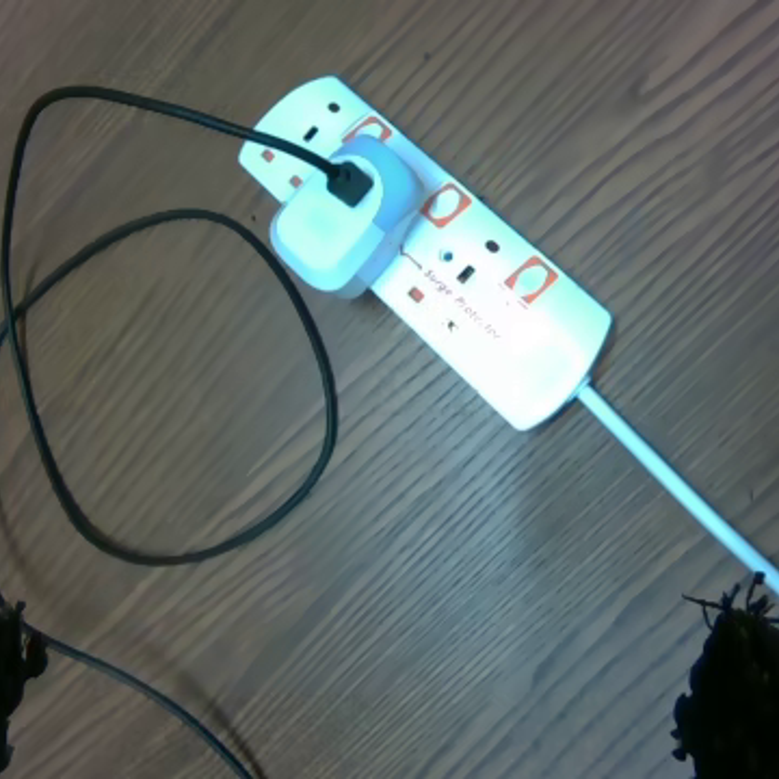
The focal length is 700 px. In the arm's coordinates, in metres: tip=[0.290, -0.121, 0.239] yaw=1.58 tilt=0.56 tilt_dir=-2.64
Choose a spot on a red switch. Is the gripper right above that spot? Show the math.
Red switch: at (362, 135)
Where the gripper would land: (517, 489)
Offset right in the picture ≈ -0.063 m
Offset up in the picture ≈ 0.160 m
Picture right, in the arm's axes = (cos(yaw), sin(yaw)) = (cos(1.58), sin(1.58)) = (-0.009, 1.000)
Picture up, in the arm's axes = (-sin(yaw), cos(yaw)) = (-1.000, -0.009)
Move = offset right * picture right + offset up * picture up = -0.063 * (-0.009, 1.000) + 0.160 * (-1.000, -0.009) = (-0.159, -0.064) m
New position = tip + move = (0.290, -0.121) + (-0.159, -0.064) = (0.131, -0.185) m
Distance to move = sqrt((-0.159)^2 + (-0.064)^2) = 0.171 m
Lined up (within 0.02 m)? 0.171 >= 0.02, so no
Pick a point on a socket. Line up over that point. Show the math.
Socket: at (492, 306)
Where the gripper would land: (517, 489)
Offset right in the picture ≈ -0.008 m
Offset up in the picture ≈ 0.084 m
Picture right, in the arm's axes = (cos(yaw), sin(yaw)) = (cos(1.58), sin(1.58)) = (-0.009, 1.000)
Picture up, in the arm's axes = (-sin(yaw), cos(yaw)) = (-1.000, -0.009)
Move = offset right * picture right + offset up * picture up = -0.008 * (-0.009, 1.000) + 0.084 * (-1.000, -0.009) = (-0.084, -0.009) m
New position = tip + move = (0.290, -0.121) + (-0.084, -0.009) = (0.206, -0.130) m
Distance to move = sqrt((-0.084)^2 + (-0.009)^2) = 0.084 m
Lined up already (within 0.02 m)? 0.084 >= 0.02, so no
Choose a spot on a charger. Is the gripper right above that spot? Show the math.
Charger: at (332, 412)
Where the gripper would land: (517, 489)
Offset right in the picture ≈ -0.094 m
Offset up in the picture ≈ 0.037 m
Picture right, in the arm's axes = (cos(yaw), sin(yaw)) = (cos(1.58), sin(1.58)) = (-0.009, 1.000)
Picture up, in the arm's axes = (-sin(yaw), cos(yaw)) = (-1.000, -0.009)
Move = offset right * picture right + offset up * picture up = -0.094 * (-0.009, 1.000) + 0.037 * (-1.000, -0.009) = (-0.036, -0.094) m
New position = tip + move = (0.290, -0.121) + (-0.036, -0.094) = (0.254, -0.215) m
Distance to move = sqrt((-0.036)^2 + (-0.094)^2) = 0.101 m
Lined up (within 0.02 m)? 0.101 >= 0.02, so no
